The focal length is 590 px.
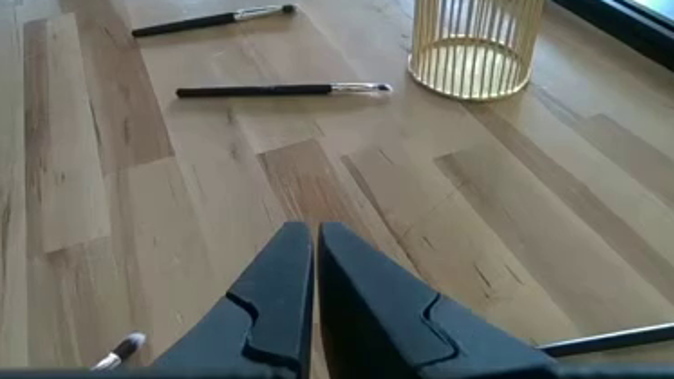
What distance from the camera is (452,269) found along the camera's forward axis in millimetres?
280

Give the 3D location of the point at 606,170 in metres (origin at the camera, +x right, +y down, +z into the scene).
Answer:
(0.141, -0.011, 0.329)

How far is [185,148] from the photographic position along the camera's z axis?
340 millimetres

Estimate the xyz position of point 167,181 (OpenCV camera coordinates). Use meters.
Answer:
(-0.095, -0.004, 0.321)

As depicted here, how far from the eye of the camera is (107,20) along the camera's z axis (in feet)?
1.508

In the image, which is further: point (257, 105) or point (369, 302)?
point (257, 105)

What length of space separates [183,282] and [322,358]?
7.4 centimetres

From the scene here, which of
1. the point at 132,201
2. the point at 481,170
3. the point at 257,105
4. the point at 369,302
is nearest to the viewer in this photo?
the point at 369,302

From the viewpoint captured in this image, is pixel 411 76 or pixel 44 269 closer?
pixel 44 269

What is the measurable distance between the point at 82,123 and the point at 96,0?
7.18 inches

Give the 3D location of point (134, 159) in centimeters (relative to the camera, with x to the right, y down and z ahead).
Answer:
(-11.9, -1.7, 33.3)

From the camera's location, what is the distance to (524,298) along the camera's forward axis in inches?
10.59

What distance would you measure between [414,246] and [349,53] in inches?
7.11

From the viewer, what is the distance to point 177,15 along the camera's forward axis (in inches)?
18.23

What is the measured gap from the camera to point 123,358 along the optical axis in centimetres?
24.0

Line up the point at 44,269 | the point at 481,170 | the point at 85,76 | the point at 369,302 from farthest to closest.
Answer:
the point at 85,76, the point at 481,170, the point at 44,269, the point at 369,302

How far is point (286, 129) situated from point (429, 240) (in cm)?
11.5

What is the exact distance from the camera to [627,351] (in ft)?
0.830

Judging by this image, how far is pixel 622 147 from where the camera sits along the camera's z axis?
1.126 ft

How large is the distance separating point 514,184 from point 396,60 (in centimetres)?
13.6

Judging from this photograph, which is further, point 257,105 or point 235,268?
point 257,105

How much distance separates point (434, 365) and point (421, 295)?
0.017 m

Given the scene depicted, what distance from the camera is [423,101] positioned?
0.375 metres
